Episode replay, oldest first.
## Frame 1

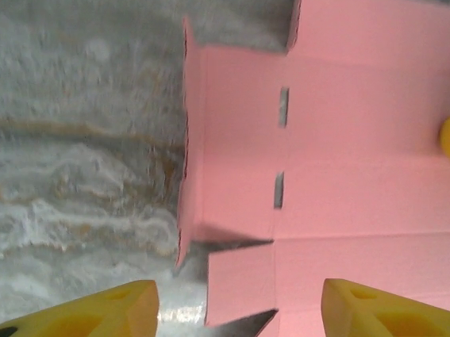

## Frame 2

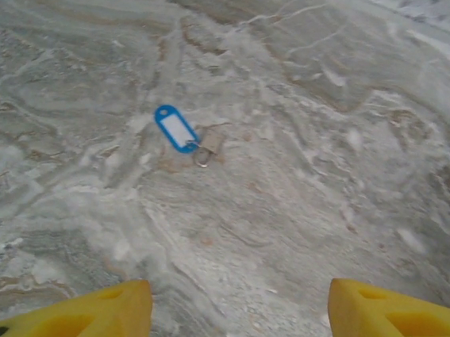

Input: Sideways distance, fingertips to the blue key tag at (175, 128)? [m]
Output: 0.055 to the left
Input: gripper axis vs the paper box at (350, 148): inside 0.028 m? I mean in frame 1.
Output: no
